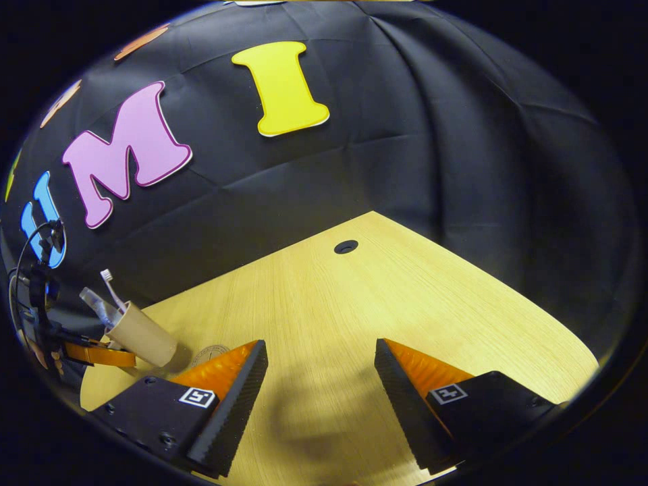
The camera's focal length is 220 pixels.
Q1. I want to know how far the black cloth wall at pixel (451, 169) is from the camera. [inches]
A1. 18.1 inches

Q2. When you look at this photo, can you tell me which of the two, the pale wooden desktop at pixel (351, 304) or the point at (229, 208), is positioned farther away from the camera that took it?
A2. The point at (229, 208)

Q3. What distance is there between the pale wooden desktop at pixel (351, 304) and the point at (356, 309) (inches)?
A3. 0.6 inches

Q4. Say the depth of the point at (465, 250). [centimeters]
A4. 51.9 centimeters

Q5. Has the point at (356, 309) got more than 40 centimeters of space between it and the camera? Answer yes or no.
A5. No

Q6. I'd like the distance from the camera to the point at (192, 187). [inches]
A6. 16.0 inches

